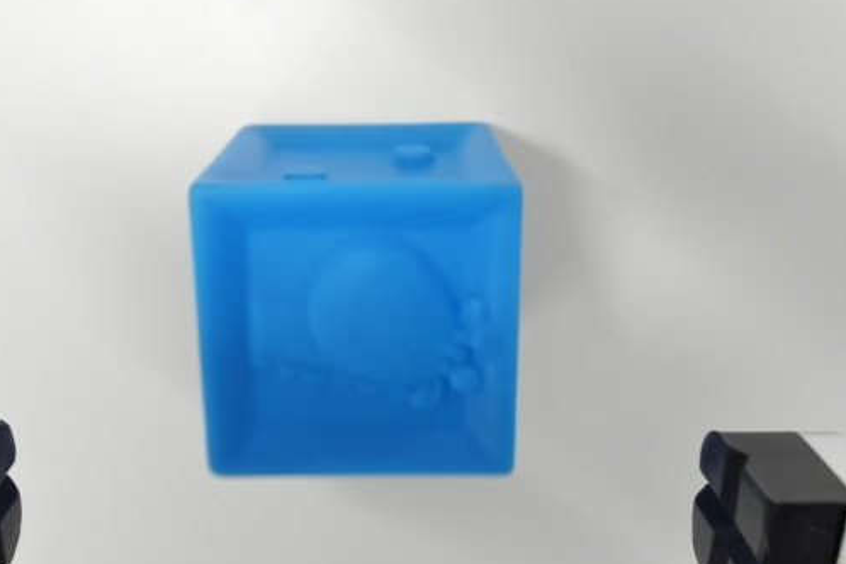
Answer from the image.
**Question:** Quick one: depth of the blue cube at (355,247)? Reply in plain English.
**Answer:** Measured from the camera, the blue cube at (355,247) is 14.4 cm away.

**Question:** I'm about to grab the blue cube at (355,247). How wide is it? Reply in plain English.
**Answer:** To grasp the blue cube at (355,247), the gripper must open about 5.4 cm.

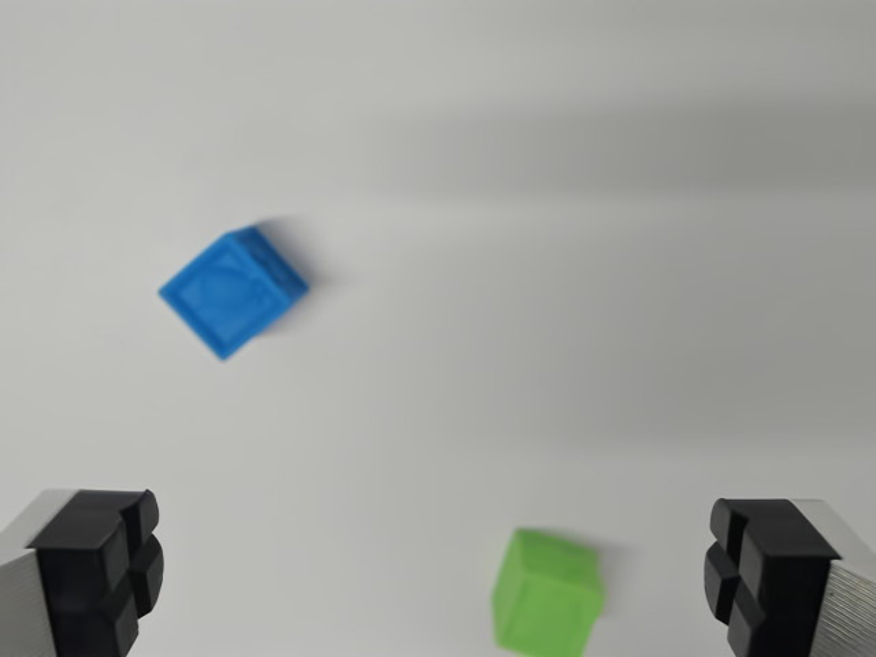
**Question:** Quick one: depth of the blue cube at (238,286)? Reply in plain English.
**Answer:** Measured from the camera, the blue cube at (238,286) is 39.7 cm away.

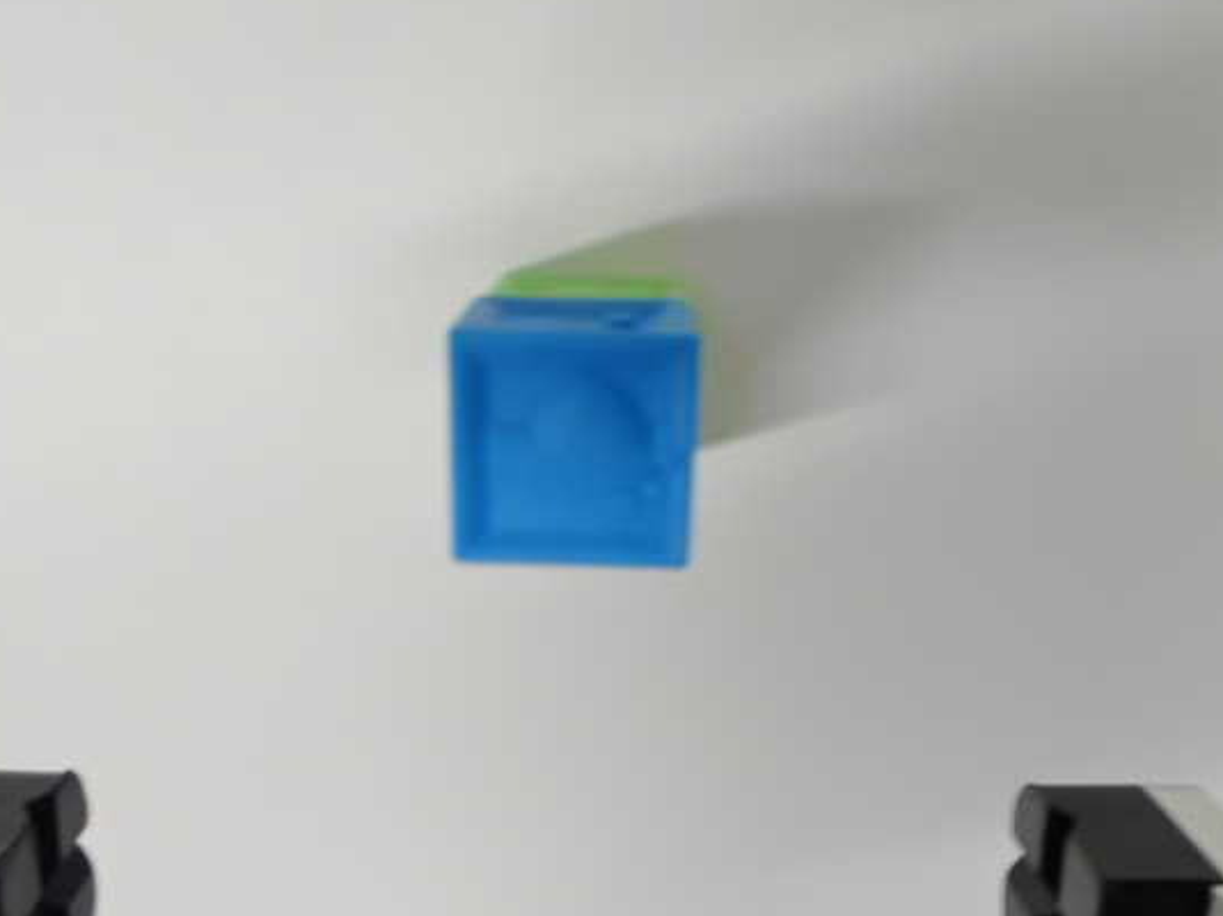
**Question:** Quick one: depth of the blue cube at (573,390)? Reply in plain English.
**Answer:** Measured from the camera, the blue cube at (573,390) is 24.8 cm away.

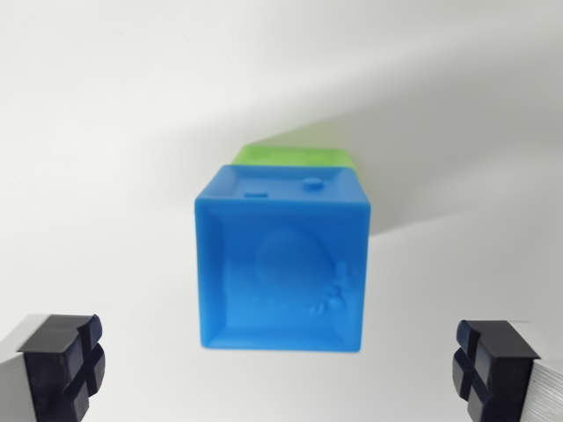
**Question:** Quick one: depth of the blue cube at (284,230)? Reply in plain English.
**Answer:** Measured from the camera, the blue cube at (284,230) is 13.8 cm away.

